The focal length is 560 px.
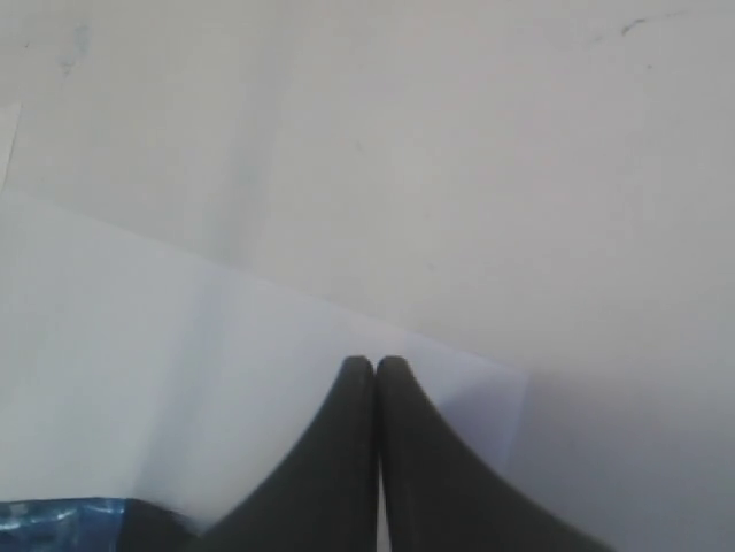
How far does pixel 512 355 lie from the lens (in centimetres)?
12.4

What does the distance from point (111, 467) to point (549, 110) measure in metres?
0.149

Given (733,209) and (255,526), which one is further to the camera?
(733,209)

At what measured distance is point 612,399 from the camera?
0.114 meters

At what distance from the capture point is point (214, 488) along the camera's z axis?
14.5 cm

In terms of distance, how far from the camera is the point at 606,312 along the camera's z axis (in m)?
0.118

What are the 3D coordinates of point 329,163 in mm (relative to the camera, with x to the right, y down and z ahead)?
(-10, -24, 157)

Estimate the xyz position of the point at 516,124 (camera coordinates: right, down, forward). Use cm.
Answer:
(3.6, -3.1, 13.8)

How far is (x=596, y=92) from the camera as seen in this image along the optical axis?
133 mm

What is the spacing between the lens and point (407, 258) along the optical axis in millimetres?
140

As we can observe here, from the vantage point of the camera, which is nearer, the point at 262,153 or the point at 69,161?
the point at 262,153

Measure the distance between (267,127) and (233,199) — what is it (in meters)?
0.024

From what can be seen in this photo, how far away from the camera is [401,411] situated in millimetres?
91

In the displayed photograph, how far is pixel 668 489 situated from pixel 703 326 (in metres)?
0.031

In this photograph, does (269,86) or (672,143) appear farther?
(269,86)

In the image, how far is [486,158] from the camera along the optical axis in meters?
0.139

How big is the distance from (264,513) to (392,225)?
0.088 meters

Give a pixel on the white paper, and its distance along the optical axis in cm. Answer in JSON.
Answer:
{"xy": [172, 378], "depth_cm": 15.9}
